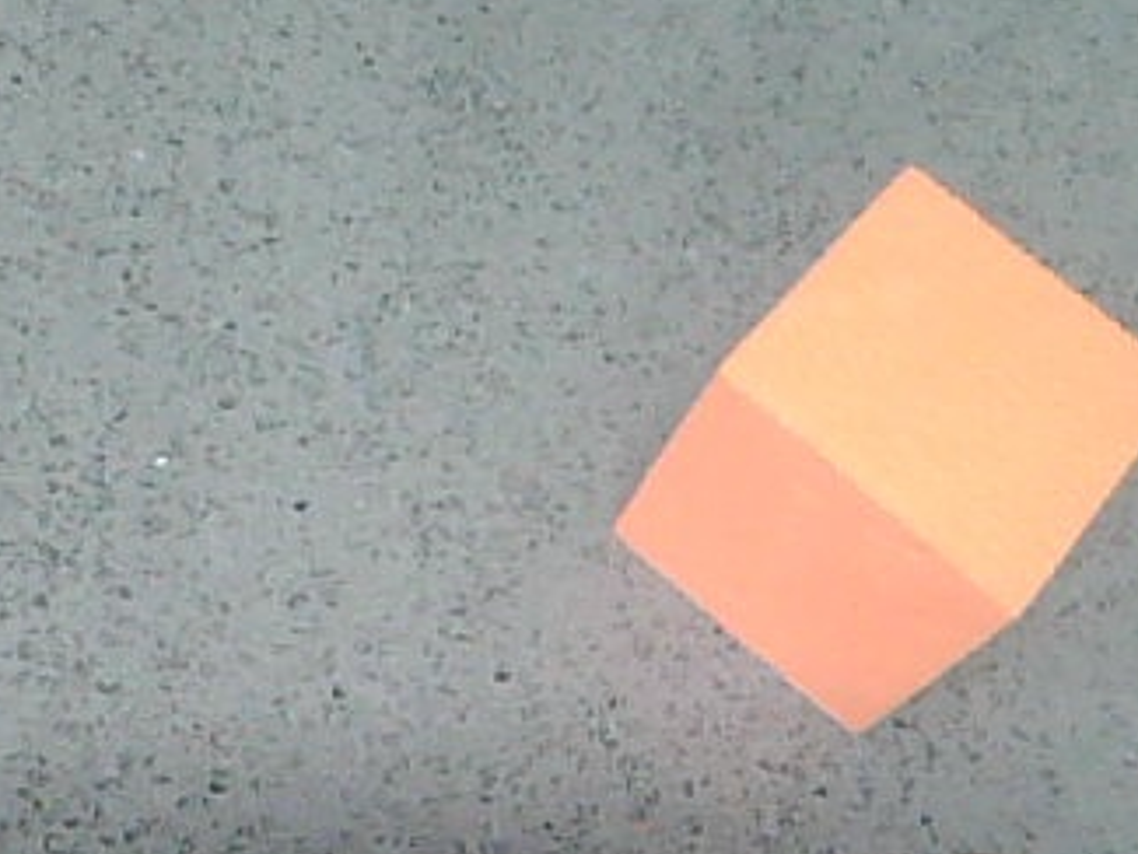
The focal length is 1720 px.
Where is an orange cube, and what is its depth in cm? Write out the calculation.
Pixel: (912, 442)
Edges: (749, 645), (1046, 268)
Apparent span = sqrt((1046 - 749)**2 + (645 - 268)**2) = 480 px
True span ~ 8.3 cm
Distance from the camera = focal length * true span / apparent span = 1720 * 8.3 / 480 = 29.7 cm
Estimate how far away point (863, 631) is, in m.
0.295
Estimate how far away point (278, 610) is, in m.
0.308
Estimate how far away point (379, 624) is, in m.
0.311
